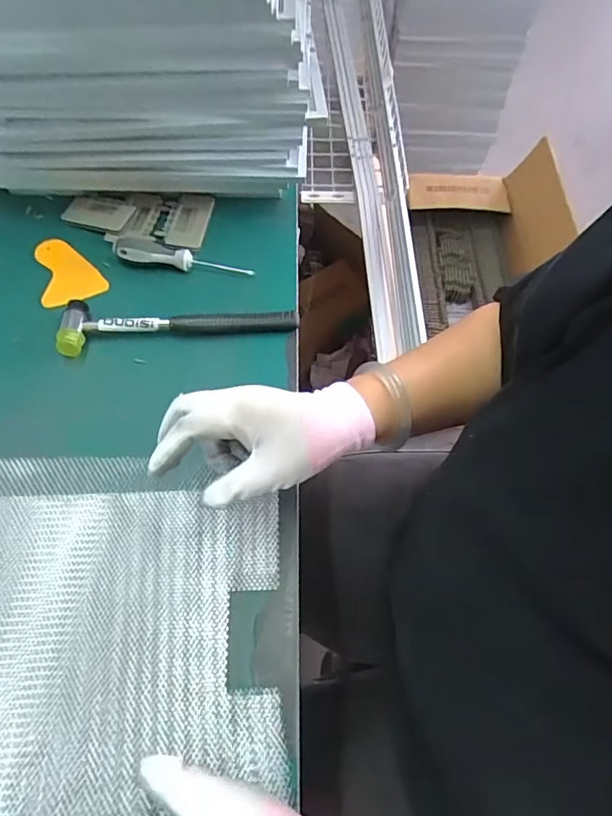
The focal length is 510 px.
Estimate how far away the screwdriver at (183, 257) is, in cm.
58.1
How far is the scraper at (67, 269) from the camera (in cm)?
58.8
